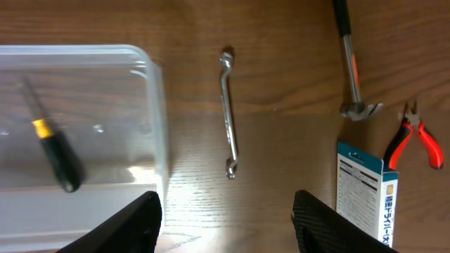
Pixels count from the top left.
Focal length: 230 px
Query: My fingers vs the red-handled pliers: how far apart, left to right in millimeters? Roughly is fine.
Result: 256 mm to the right
Query: fingertips—the black-handled screwdriver located at (63,159) distance in millimeters? Roughly is fine.
Result: 282 mm
Query: Along the gripper's forward direction, how far do the fingertips have left to the red-handled pliers in millimeters? Roughly is fine.
Result: 213 mm
